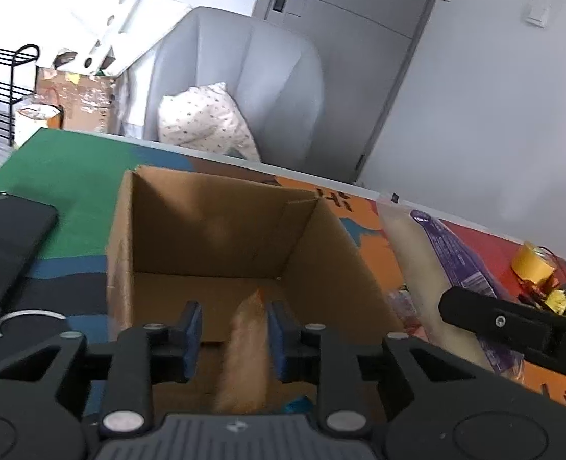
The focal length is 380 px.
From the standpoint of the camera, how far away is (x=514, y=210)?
1094 mm

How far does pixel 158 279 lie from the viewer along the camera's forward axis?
303 mm

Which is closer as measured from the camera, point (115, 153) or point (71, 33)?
point (115, 153)

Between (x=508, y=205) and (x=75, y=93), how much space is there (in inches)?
71.24

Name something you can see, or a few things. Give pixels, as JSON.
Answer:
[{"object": "tan snack", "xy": [247, 347]}]

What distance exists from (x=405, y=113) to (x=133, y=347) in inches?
79.13

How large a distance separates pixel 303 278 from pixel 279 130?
2.584 ft

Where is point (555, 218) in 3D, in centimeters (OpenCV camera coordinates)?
(82.2, -2.8, 92.1)

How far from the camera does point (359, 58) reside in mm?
1861

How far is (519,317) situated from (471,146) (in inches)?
56.53

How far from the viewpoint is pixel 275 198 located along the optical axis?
0.298 m

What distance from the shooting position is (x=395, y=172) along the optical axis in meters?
1.877

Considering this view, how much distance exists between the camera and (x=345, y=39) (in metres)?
1.788

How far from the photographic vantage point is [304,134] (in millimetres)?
1012

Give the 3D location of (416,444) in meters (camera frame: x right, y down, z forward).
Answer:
(0.024, 0.036, 0.054)

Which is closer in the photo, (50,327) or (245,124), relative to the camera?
(50,327)

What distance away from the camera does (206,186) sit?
272 millimetres
